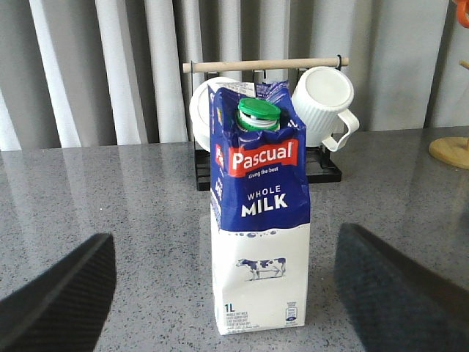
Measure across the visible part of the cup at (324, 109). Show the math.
True size ≈ 12.3 cm
Edges: (317, 66), (332, 151)
Apparent size = √((332 - 317)² + (151 - 66)²) = 86 px
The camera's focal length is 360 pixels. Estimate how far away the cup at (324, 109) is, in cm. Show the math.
Distance = focal length · true size / apparent size = 360 · 12.3 / 86 = 51.5 cm
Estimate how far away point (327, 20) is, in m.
0.646
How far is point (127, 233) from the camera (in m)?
0.444
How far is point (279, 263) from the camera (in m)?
0.276
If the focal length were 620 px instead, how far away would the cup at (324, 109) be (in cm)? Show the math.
Distance = focal length · true size / apparent size = 620 · 12.3 / 86 = 88.7 cm
